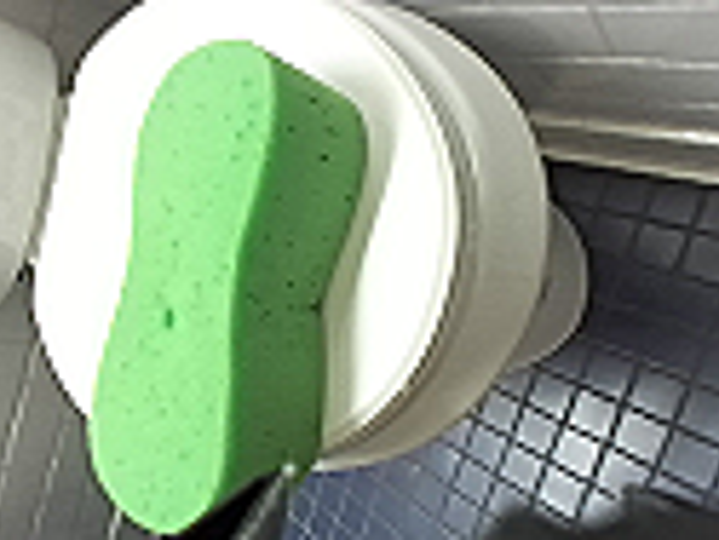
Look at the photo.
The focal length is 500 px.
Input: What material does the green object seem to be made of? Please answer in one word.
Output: Foam
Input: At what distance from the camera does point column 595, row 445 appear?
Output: 58.7 cm
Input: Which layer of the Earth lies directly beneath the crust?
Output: The mantle
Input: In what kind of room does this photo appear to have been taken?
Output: A bathroom
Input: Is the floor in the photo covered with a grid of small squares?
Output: Yes, it is.
